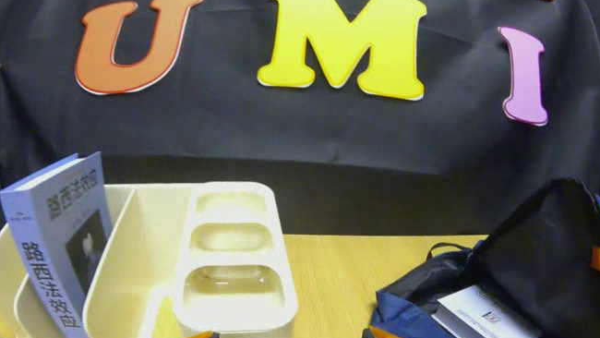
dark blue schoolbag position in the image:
516,295
